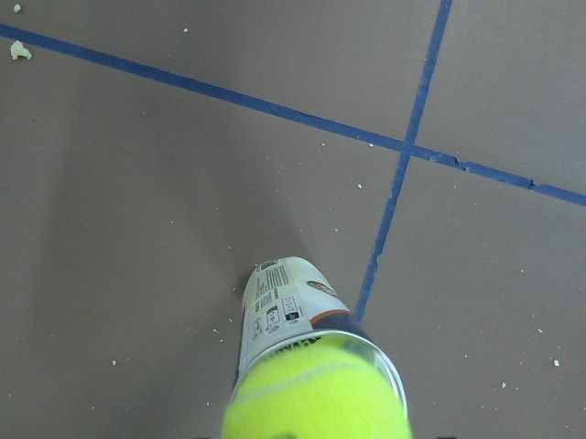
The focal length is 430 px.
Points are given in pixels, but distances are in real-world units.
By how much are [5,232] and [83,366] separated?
0.134 metres

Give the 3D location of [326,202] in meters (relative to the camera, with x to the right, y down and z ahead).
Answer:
(0.030, -0.018, 0.382)

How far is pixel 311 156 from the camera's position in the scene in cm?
37.7

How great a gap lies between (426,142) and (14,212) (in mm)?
363

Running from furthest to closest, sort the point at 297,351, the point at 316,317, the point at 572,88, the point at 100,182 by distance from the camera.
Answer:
the point at 572,88, the point at 100,182, the point at 316,317, the point at 297,351

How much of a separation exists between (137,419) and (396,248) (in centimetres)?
28.2

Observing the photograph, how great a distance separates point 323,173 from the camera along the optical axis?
380 mm

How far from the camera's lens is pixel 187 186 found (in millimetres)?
370

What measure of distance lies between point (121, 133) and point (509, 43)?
0.353m

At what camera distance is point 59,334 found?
372 millimetres

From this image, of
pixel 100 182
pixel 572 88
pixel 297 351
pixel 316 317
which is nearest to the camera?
pixel 297 351

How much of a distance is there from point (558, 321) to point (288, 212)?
0.934 feet

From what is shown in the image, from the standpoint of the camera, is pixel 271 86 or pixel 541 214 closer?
pixel 271 86

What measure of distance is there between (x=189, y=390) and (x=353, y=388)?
0.270 metres

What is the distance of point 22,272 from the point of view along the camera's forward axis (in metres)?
0.365

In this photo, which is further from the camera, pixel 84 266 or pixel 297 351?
pixel 84 266

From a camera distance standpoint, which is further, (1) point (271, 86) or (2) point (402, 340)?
(2) point (402, 340)

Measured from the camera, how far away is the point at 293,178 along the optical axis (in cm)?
37.8

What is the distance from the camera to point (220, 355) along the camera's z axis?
0.387m

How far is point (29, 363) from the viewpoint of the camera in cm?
37.2

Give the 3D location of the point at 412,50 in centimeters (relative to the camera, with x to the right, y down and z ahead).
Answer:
(10.5, -15.2, 37.7)

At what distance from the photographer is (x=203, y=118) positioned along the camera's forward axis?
36.6 cm

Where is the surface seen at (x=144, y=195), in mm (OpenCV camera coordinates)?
(-129, -23, 368)
